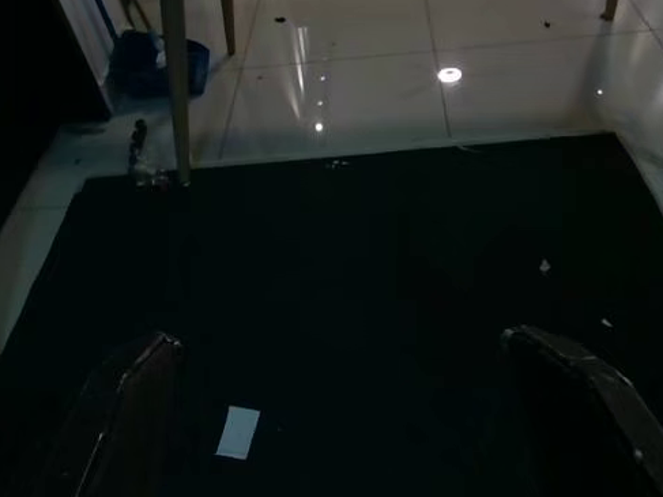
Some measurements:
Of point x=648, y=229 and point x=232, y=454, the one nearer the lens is point x=232, y=454.
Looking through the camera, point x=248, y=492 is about 82 centimetres away.
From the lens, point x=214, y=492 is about 83 centimetres away.
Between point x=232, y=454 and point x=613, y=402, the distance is 86 centimetres.
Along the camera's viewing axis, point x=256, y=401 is 92 centimetres out.
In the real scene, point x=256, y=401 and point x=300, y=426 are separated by 9 centimetres, point to point.
